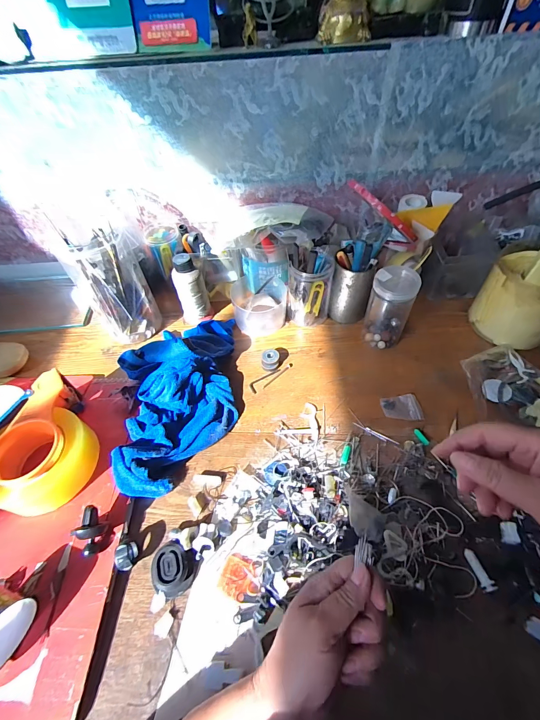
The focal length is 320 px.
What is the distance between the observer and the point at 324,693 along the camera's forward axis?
212 millimetres

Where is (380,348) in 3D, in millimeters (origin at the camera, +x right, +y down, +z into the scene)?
(183, -19, 530)

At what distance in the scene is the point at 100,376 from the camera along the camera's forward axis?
52.1 centimetres

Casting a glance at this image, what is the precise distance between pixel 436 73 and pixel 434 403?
47.0 cm

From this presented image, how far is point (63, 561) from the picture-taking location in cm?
35.2

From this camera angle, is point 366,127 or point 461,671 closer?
point 461,671

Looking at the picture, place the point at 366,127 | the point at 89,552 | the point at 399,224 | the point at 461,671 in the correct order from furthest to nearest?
1. the point at 366,127
2. the point at 399,224
3. the point at 89,552
4. the point at 461,671

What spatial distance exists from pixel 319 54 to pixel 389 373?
45.8 cm

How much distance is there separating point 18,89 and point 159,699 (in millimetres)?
757

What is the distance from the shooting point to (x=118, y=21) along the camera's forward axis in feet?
1.46

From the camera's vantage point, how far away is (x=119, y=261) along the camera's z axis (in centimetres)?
47.0

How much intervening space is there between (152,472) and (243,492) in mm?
114

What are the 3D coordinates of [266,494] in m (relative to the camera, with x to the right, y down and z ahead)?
(-0.004, 0.166, 0.394)

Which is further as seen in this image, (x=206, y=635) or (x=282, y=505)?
(x=282, y=505)

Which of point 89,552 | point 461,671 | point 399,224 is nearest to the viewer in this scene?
point 461,671

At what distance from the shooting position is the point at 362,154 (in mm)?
526

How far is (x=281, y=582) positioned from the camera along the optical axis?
1.098 feet

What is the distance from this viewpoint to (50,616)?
323mm

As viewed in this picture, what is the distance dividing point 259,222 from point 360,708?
55.9 centimetres

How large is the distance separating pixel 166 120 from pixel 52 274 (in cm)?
45.1

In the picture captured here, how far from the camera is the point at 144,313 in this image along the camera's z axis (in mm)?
546

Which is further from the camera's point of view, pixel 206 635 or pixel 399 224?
pixel 399 224

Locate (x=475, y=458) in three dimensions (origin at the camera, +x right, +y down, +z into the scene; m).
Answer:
(0.147, 0.071, 0.228)
